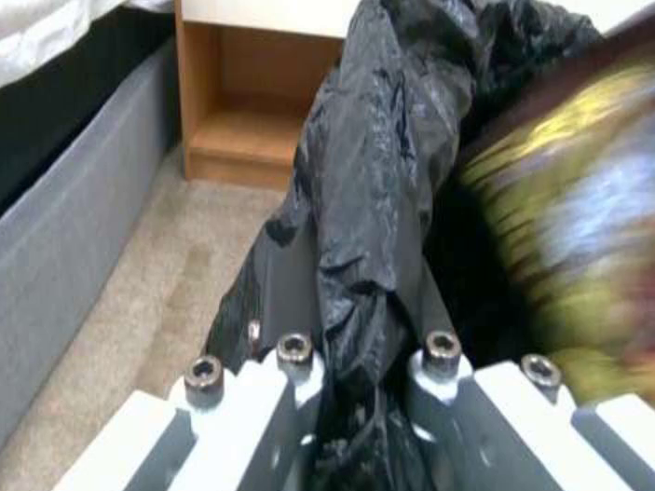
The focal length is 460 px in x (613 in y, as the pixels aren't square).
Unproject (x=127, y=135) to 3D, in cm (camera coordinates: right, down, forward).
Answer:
(-37.9, -15.6, 83.3)

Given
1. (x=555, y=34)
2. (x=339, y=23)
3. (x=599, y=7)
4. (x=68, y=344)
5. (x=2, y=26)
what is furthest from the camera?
(x=599, y=7)

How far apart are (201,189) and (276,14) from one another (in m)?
0.34

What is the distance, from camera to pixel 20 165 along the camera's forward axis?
0.58 metres

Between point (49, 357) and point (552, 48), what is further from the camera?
point (49, 357)

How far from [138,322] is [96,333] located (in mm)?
65

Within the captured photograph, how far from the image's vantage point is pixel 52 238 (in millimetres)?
616

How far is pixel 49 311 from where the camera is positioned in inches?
24.37

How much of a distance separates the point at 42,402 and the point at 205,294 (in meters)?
0.28

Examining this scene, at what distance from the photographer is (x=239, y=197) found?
101.4 cm

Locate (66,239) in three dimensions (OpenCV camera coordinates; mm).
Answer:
(-389, -6, 650)

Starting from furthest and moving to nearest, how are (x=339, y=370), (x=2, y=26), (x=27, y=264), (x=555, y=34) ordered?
(x=27, y=264) > (x=2, y=26) > (x=555, y=34) > (x=339, y=370)

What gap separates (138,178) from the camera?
0.89 meters

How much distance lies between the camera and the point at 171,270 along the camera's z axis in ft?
2.70

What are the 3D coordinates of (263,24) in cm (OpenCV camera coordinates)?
(-12.6, -32.5, 88.0)

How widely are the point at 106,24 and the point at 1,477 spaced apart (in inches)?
22.42

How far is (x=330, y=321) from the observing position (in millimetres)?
99

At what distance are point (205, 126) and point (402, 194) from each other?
103.7 cm

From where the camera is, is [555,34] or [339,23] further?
[339,23]

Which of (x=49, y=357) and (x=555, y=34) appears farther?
(x=49, y=357)

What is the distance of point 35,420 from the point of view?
0.58 m

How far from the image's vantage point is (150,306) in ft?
2.48

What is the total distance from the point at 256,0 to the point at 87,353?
56.3 cm
